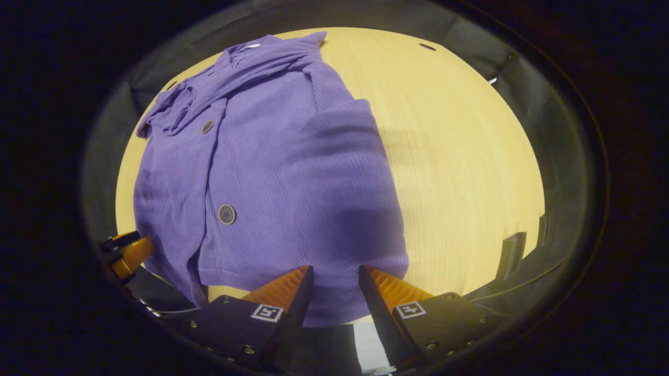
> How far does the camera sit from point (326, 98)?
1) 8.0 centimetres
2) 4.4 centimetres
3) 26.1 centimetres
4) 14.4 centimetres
4
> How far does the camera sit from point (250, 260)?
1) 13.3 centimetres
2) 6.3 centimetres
1
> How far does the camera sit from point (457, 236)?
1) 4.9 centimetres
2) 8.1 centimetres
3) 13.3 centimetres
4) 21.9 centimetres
3
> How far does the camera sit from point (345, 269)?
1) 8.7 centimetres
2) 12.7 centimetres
2
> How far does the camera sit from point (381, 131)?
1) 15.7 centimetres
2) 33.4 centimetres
1
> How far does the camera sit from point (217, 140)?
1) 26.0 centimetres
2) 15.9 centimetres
2
